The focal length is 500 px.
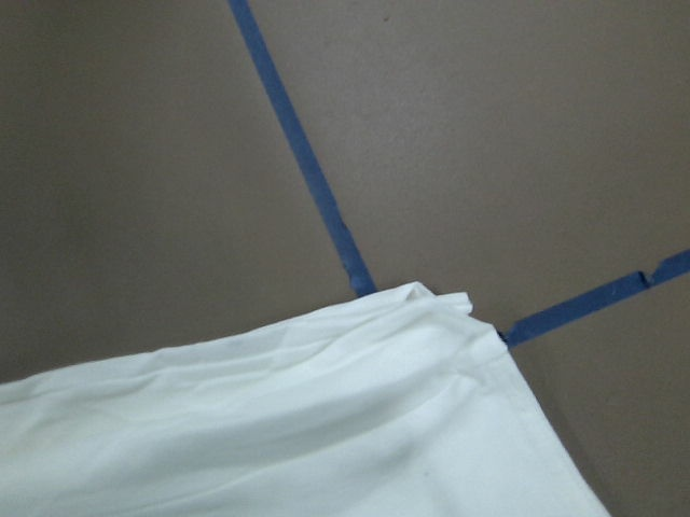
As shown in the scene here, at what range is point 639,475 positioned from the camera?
0.213m

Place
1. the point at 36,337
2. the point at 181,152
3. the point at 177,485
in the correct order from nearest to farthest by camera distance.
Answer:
the point at 177,485 < the point at 36,337 < the point at 181,152

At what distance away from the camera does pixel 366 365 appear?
0.727 ft

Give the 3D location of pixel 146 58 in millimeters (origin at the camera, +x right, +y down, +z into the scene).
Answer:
(-109, -108, 272)

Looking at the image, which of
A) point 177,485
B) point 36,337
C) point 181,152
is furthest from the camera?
point 181,152

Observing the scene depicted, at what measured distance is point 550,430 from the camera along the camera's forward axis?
0.217 metres

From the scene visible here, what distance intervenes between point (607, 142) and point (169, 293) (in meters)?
0.232

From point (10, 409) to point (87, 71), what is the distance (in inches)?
6.92

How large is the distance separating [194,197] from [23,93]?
0.115 metres

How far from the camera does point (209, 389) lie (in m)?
0.219

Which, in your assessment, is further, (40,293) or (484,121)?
(484,121)

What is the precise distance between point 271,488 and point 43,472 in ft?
0.315

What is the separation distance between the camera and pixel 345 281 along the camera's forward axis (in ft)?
0.778

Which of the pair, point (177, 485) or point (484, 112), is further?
point (484, 112)

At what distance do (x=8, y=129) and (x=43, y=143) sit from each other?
0.022 meters

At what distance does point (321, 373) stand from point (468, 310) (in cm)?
7.3

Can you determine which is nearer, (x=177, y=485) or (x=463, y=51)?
(x=177, y=485)

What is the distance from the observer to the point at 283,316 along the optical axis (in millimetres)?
232

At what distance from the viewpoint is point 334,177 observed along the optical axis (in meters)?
0.252

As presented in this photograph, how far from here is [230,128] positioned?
0.260 metres

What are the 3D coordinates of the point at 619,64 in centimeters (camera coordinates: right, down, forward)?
(14.9, -10.6, 27.2)

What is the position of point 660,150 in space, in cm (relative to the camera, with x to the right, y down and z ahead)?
(16.2, -5.5, 25.7)

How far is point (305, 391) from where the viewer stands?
0.219m
